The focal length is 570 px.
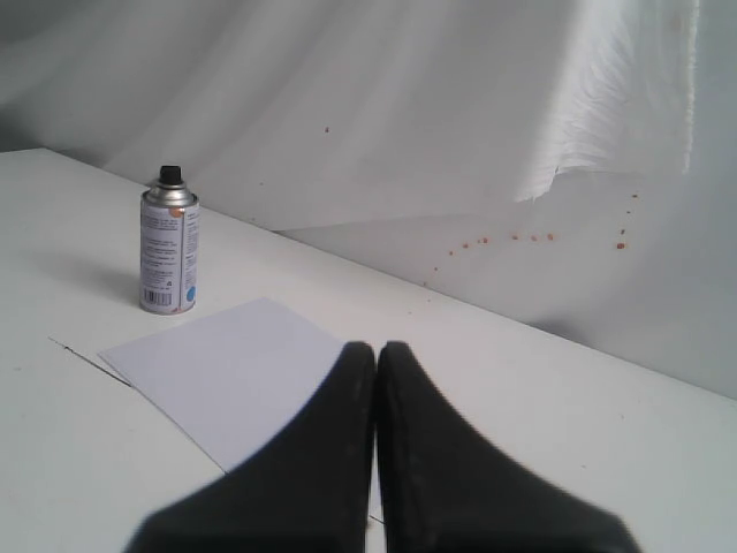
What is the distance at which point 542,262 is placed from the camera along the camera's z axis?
2.340 feet

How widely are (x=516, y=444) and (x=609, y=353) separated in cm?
25.5

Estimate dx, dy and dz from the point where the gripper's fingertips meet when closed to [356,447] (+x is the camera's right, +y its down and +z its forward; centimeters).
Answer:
(-0.3, -0.8, -4.5)

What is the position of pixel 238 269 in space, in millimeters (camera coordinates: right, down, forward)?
(-173, 22, 764)

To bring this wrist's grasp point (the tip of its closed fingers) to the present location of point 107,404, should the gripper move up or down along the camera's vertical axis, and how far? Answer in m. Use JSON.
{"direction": "down", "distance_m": 0.096}

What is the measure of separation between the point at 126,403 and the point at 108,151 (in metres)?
0.66

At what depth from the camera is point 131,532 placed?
380mm

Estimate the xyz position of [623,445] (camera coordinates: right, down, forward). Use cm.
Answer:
(24.6, 18.5, 55.0)

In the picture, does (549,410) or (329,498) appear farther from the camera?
(549,410)

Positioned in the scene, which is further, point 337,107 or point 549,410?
point 337,107

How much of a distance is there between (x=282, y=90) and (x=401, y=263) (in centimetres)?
29.5

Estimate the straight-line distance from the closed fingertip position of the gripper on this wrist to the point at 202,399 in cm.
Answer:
43.0

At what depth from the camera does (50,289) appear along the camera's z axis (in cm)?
64.1

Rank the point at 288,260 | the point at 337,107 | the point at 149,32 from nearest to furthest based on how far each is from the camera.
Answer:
1. the point at 337,107
2. the point at 288,260
3. the point at 149,32

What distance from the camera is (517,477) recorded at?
6.7cm

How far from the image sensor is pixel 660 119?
598mm

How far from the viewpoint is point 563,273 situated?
2.316ft

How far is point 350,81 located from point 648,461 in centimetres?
54.5

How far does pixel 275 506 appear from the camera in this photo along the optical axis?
0.191ft

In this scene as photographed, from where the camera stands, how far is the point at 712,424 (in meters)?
0.60

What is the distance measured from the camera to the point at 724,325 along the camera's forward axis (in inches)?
25.12

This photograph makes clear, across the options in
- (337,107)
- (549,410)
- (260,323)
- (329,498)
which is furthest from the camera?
(337,107)

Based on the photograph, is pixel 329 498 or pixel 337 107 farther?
pixel 337 107

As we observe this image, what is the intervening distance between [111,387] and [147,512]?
0.15 metres

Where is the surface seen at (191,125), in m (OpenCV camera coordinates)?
(-0.278, -0.202, 0.902)

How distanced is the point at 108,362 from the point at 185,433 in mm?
126

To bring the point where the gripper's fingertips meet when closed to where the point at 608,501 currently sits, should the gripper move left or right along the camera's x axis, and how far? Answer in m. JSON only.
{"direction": "right", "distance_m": 0.199}
